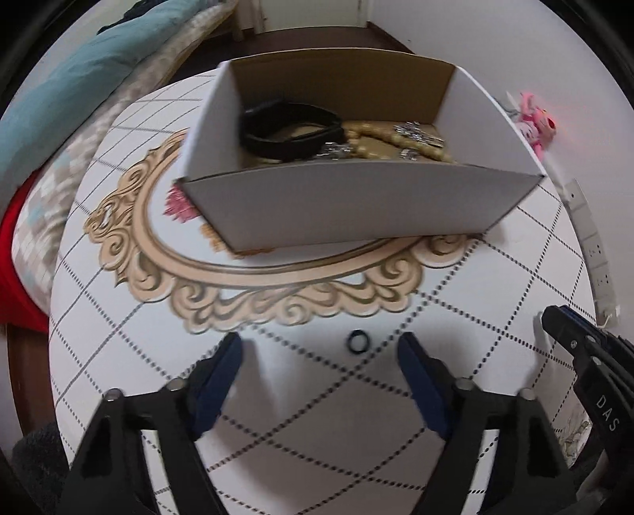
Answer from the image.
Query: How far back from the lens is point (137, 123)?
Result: 202 mm
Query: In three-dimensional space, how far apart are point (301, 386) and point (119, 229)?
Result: 189 mm
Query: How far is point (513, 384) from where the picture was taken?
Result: 113 mm
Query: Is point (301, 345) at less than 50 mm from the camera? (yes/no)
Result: no
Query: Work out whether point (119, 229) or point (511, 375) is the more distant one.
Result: point (119, 229)
